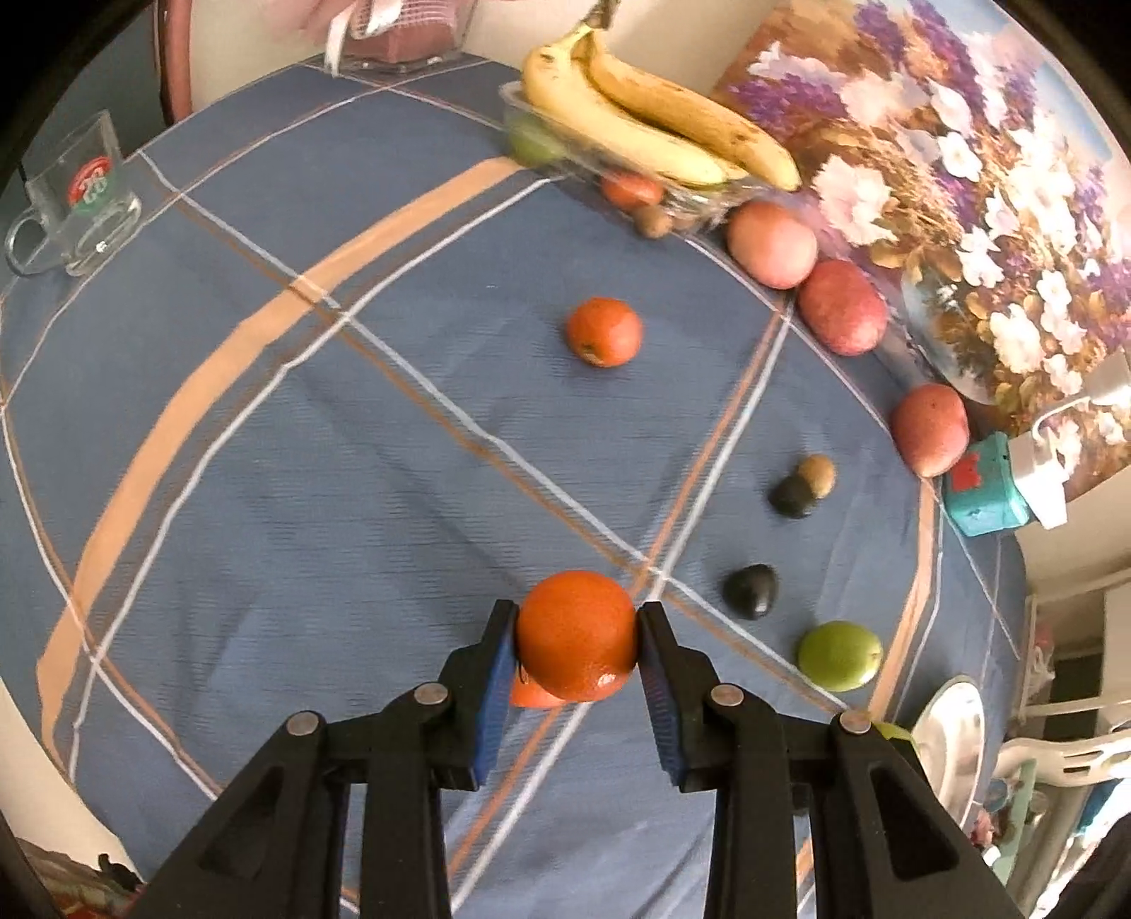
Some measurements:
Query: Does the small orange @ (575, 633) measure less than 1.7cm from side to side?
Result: no
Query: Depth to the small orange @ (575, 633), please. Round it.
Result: ~4in
